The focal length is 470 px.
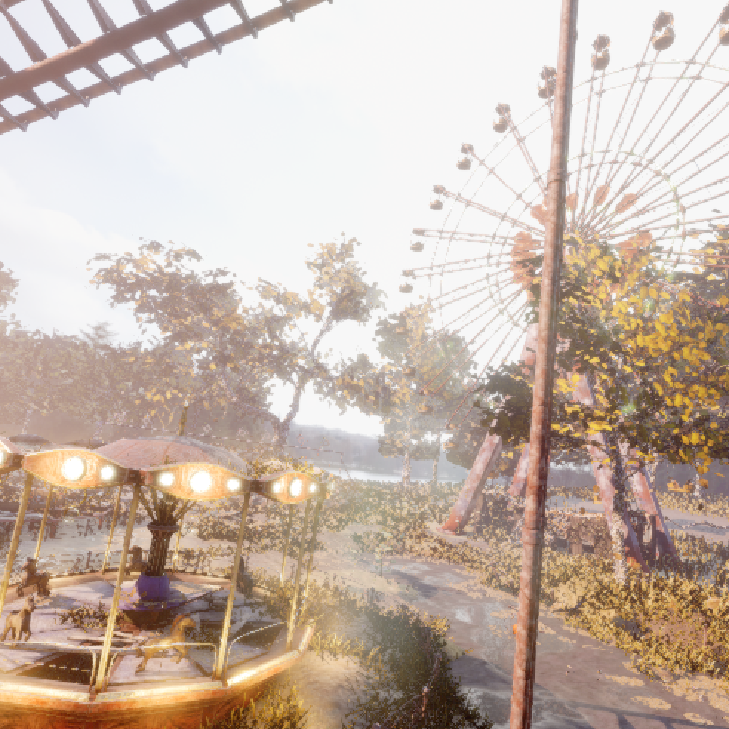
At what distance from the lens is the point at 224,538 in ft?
88.4

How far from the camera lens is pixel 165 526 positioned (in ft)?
37.0

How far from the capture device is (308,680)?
390 inches

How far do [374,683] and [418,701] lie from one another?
0.99 metres

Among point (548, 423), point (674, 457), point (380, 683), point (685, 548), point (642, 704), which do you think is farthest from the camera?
point (685, 548)

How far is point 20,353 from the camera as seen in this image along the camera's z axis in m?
81.3

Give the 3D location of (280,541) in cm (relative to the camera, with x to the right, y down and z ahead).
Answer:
(-473, 1019, 2674)

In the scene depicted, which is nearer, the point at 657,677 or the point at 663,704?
the point at 663,704

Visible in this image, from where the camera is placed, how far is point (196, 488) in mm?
8343

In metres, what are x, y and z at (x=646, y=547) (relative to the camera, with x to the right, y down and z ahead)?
(21.71, 14.17, 35.25)

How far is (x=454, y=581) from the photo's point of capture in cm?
2566

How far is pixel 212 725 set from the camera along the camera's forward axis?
333 inches

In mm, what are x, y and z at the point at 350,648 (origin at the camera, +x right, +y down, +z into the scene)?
(-355, 7498, 12153)

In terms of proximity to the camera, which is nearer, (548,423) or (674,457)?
(548,423)

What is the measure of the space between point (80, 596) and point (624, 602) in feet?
72.4

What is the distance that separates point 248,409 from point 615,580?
4550 cm

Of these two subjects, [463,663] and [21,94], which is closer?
[21,94]

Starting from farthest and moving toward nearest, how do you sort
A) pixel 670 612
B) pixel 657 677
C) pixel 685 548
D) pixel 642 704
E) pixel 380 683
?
1. pixel 685 548
2. pixel 670 612
3. pixel 657 677
4. pixel 642 704
5. pixel 380 683

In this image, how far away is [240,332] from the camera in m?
58.0

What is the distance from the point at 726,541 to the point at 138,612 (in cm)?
5964

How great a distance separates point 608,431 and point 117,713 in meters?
28.1

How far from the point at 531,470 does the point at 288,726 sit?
7.75 meters

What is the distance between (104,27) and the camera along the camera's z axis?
33.7ft
